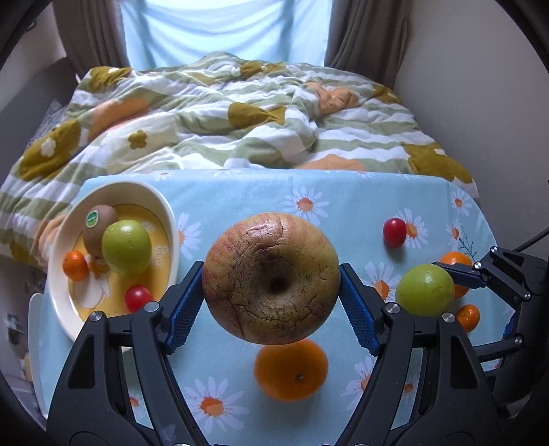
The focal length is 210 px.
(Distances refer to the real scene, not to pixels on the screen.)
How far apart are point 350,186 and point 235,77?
84.2 centimetres

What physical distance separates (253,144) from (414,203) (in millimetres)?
344

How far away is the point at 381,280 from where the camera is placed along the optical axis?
20.0 centimetres

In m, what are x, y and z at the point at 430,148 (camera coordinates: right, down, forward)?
(0.484, -0.189, 0.500)

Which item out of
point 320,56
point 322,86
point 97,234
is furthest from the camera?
point 320,56

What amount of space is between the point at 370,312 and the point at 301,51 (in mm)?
1488

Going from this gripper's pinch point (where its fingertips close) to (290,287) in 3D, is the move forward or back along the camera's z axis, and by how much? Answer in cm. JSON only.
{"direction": "back", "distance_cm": 4.0}

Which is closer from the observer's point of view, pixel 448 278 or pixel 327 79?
pixel 448 278

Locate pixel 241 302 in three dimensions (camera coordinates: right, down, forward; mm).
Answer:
(-14, 39, 83)

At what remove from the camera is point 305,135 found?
52.8 cm

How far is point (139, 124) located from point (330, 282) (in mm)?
707

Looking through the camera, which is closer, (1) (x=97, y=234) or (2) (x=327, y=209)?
(1) (x=97, y=234)

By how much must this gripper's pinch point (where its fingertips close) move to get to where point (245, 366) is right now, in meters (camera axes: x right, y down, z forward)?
(-0.025, 0.106, 0.020)

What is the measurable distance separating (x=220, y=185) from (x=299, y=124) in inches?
13.97

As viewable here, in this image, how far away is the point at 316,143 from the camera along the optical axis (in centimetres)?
59.9

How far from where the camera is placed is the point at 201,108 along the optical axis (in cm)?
60.0

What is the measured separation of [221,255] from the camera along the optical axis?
9.0cm

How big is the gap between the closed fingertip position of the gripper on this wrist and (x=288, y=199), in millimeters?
130

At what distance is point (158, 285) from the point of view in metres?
0.177

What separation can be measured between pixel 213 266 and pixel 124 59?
150.0 cm

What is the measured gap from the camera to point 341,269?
106mm

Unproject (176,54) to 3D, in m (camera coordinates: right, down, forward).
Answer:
(-0.630, -1.015, 0.991)

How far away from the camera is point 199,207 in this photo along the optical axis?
0.238m

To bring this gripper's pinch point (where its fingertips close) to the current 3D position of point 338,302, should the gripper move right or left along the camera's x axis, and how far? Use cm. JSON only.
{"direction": "right", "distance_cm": 6.4}

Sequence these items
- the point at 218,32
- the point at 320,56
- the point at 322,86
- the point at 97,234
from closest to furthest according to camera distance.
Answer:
the point at 97,234 < the point at 322,86 < the point at 218,32 < the point at 320,56

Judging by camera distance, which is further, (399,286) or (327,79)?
(327,79)

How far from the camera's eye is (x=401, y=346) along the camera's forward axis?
0.163 feet
